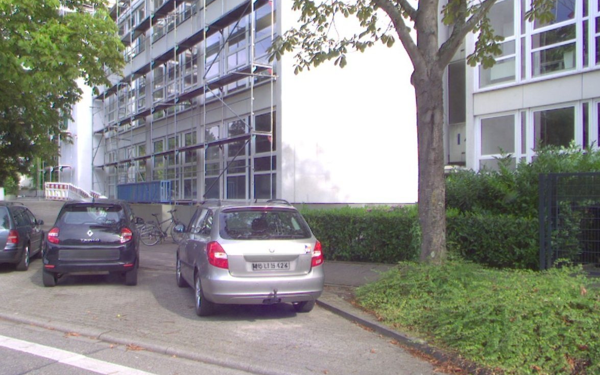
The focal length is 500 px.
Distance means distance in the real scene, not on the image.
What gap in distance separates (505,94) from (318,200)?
23.3ft

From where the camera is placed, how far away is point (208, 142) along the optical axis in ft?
57.4

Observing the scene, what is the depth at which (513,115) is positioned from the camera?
17.4m

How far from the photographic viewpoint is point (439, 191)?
7081mm

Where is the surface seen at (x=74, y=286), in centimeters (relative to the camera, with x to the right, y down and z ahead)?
(-399, 170, 847)

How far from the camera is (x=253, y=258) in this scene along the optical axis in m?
6.04

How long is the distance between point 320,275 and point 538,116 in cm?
1501

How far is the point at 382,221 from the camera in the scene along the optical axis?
37.9 ft

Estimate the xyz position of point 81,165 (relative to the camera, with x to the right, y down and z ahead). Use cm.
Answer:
(-1317, -132, 2895)

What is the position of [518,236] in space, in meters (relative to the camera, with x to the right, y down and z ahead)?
(4.28, 0.95, 10.57)

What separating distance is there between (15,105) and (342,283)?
14.3 metres

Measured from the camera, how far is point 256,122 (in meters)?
16.8

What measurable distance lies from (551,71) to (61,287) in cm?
1641

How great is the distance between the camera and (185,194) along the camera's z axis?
21.1 meters

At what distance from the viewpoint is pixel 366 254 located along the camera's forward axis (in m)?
11.9

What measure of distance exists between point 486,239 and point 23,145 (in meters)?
17.6

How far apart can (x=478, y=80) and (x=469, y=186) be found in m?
7.66

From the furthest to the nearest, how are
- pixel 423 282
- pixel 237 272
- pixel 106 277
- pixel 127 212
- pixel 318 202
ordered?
pixel 318 202, pixel 106 277, pixel 127 212, pixel 423 282, pixel 237 272

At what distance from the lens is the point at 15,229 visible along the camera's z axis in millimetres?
9586

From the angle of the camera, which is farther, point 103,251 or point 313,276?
point 103,251

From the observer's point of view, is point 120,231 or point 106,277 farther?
point 106,277

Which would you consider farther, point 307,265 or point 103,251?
point 103,251

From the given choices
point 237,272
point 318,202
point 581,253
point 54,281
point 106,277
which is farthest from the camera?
point 318,202
